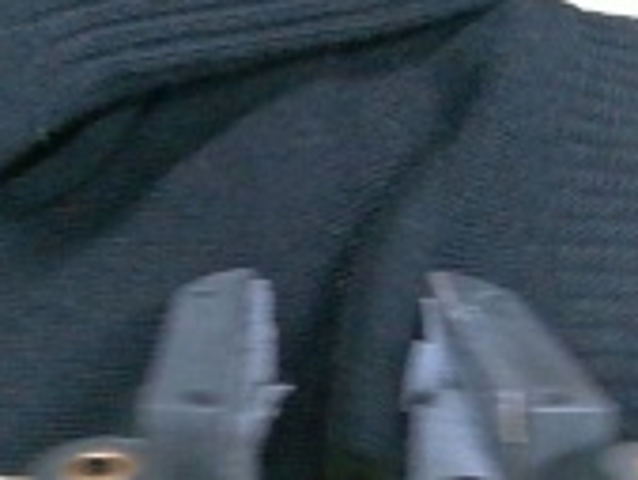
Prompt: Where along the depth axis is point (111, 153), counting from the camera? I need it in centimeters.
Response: Roughly 11.1 cm.

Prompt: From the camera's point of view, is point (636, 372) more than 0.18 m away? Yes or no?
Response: No.

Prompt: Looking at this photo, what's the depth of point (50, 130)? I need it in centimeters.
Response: Roughly 10.3 cm.

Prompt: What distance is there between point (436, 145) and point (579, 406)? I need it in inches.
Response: Roughly 1.9 in.

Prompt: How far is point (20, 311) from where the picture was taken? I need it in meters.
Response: Roughly 0.103 m.

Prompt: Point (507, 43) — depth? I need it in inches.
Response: Roughly 4.6 in.

